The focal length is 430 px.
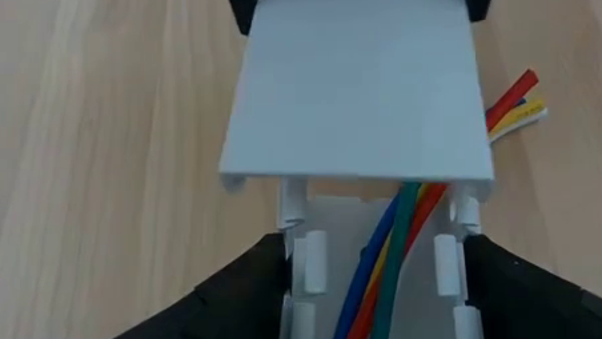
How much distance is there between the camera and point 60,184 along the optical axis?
0.430ft

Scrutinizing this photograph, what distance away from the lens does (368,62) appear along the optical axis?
8.6 cm

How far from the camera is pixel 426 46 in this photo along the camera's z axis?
8.8 centimetres

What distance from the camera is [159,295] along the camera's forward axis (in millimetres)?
117

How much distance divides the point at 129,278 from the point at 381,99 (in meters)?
0.083

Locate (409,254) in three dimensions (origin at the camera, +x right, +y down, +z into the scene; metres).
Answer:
(0.029, 0.023, 0.114)

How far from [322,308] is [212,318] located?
0.166 feet

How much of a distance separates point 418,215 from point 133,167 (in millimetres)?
83

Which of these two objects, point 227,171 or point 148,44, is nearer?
point 227,171

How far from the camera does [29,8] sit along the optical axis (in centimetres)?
15.7

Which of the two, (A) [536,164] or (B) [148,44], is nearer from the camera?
(A) [536,164]

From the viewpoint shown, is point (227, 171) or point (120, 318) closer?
point (227, 171)

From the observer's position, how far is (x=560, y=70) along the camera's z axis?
0.439ft

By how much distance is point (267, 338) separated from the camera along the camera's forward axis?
0.273ft

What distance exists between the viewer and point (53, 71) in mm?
147

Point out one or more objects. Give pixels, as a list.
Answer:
- cables (370, 287)

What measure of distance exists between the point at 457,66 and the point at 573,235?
66 mm

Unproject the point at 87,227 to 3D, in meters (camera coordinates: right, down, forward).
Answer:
(-0.059, 0.016, 0.125)
